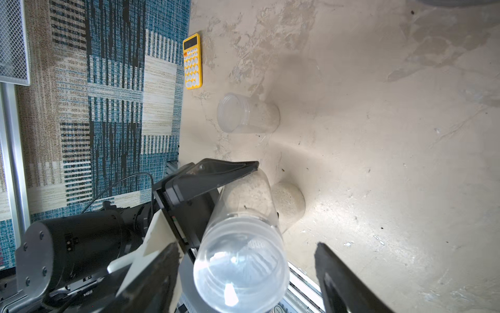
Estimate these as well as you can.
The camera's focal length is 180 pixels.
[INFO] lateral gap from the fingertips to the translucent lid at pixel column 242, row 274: Left by 0.3 centimetres.
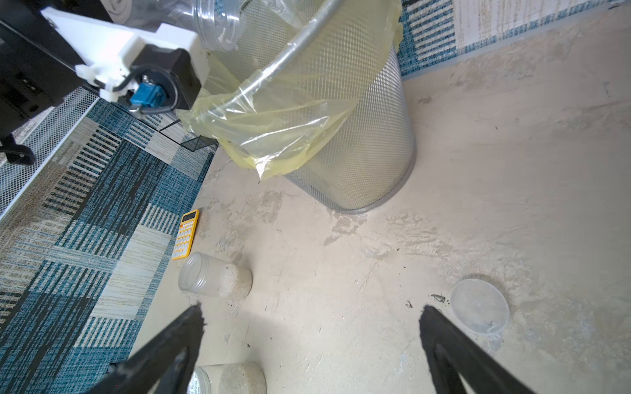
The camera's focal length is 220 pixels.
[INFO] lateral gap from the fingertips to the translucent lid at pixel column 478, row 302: Right by 19.3 centimetres.
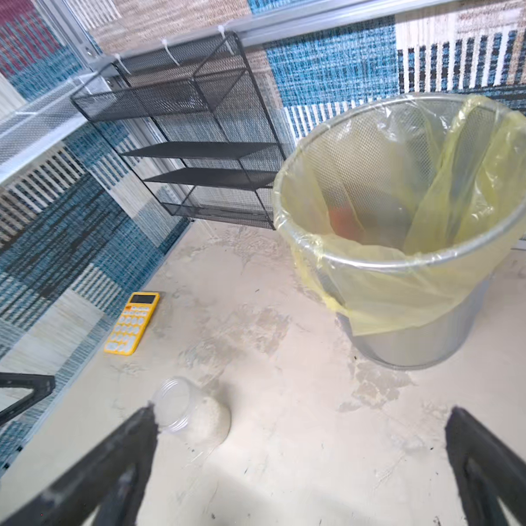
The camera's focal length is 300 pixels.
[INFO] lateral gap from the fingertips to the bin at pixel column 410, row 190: Right by 15.8 centimetres.
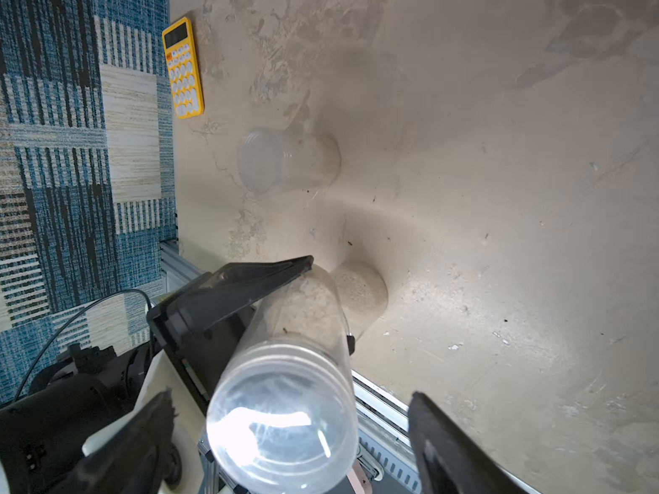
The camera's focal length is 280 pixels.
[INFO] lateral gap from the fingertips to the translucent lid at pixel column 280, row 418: Left by 0.4 centimetres.
